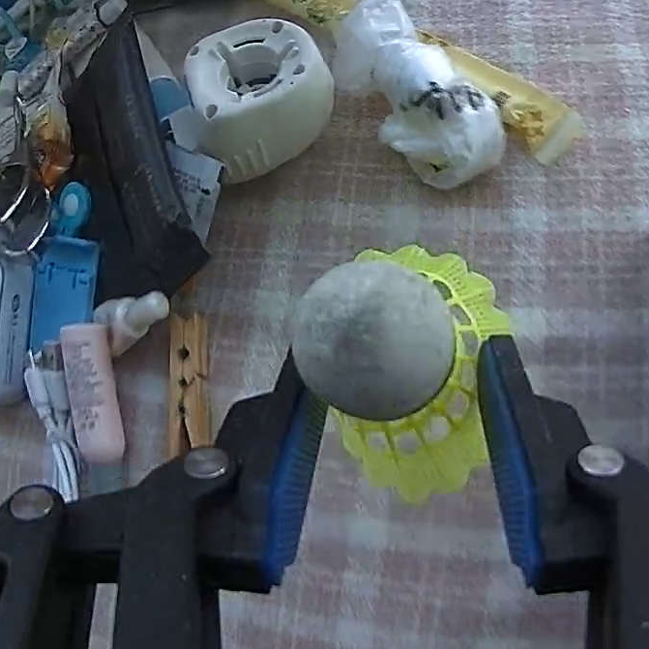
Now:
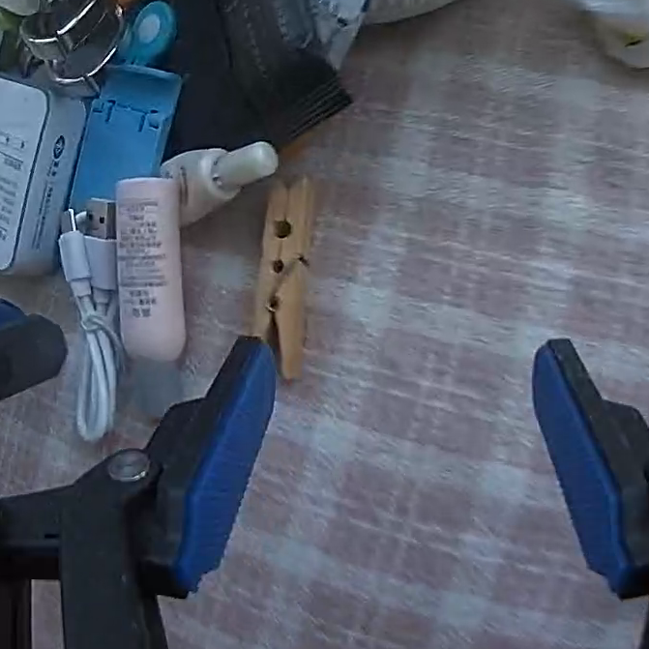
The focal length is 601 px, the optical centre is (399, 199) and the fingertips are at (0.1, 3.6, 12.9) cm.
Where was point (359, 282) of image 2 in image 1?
[246, 389]
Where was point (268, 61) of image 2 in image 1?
[152, 232]
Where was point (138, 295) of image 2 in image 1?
[84, 413]
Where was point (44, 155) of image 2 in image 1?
[5, 310]
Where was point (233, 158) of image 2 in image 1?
[138, 305]
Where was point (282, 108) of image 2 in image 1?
[168, 266]
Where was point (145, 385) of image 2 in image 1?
[98, 480]
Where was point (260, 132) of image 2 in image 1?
[156, 284]
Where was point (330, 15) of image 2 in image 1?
[196, 188]
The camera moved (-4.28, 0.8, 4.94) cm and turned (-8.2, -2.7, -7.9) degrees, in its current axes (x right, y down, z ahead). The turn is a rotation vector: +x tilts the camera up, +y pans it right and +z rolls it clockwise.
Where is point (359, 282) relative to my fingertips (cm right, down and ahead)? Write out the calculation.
Match in image 1: (246, 389)
Lens distortion: too large to triangulate
Depth by eye ≈ 17.2 cm
Right of the camera = (x - centre x) · depth / focal length = (359 - 399) · 17.2 / 601 = -1.1 cm
Down from the camera = (y - centre y) · depth / focal length = (282 - 199) · 17.2 / 601 = 2.4 cm
From the fingertips = (right, down, depth) - fingertips = (-1.1, 2.4, 17.2) - (0.1, 3.6, 12.9) = (-1.2, -1.2, 4.3) cm
Between the fingers? no
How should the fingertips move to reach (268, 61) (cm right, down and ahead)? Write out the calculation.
Match in image 1: (152, 232)
Lens distortion: too large to triangulate
Depth by eye ≈ 15.8 cm
Right of the camera ≈ -3.6 cm
Down from the camera ≈ -3.8 cm
From the fingertips = (right, down, depth) - fingertips = (-3.6, -3.8, 15.8) - (0.1, 3.6, 12.9) = (-3.7, -7.4, 2.9) cm
Between the fingers? no
